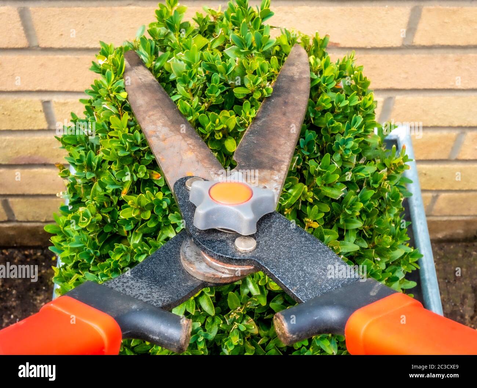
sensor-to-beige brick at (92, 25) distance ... 781 millimeters
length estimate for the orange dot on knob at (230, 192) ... 28 millimeters
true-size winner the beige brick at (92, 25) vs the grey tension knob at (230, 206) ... the beige brick
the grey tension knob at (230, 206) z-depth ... 472 millimeters
